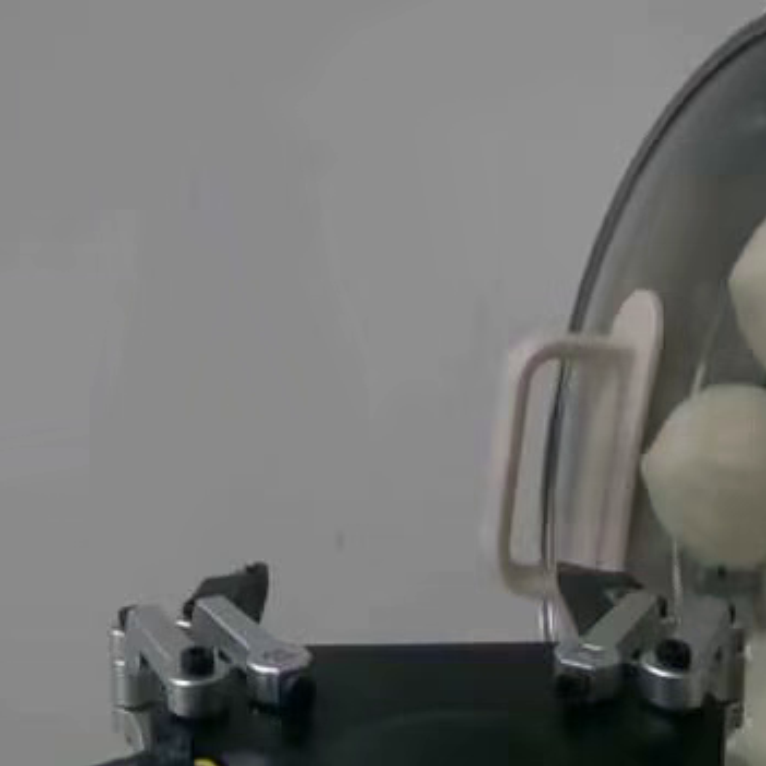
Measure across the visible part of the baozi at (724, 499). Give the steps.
Real size ≈ 7.6 cm
Opposite edges: (724, 385), (724, 566)
Size in pixels = 566 − 385 = 181 px
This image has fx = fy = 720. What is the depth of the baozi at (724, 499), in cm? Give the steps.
Depth = focal length × real size / size in pixels = 720 × 7.6 / 181 = 30.2 cm
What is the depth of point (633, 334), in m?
0.348
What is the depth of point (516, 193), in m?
0.524
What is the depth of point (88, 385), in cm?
51.9
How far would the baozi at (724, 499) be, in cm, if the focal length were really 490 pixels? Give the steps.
Depth = focal length × real size / size in pixels = 490 × 7.6 / 181 = 20.6 cm
